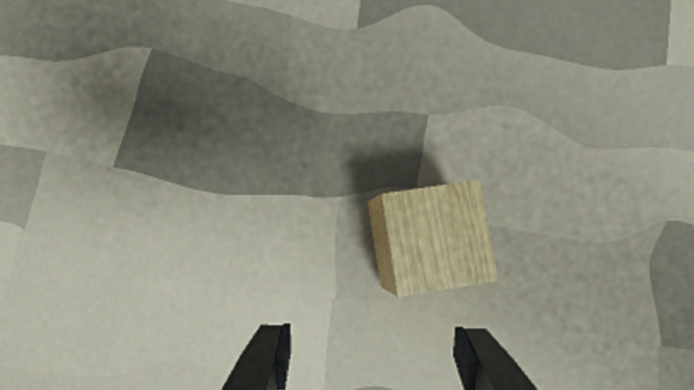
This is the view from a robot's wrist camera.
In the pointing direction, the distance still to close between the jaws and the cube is 11.1 centimeters.
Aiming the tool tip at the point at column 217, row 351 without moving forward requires 8.1 centimeters to the left and 9.6 centimeters down.
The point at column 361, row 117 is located 19.1 centimeters from the end effector's fingertips.
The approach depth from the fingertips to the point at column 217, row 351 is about 12.2 centimeters.
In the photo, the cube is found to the right of the gripper.
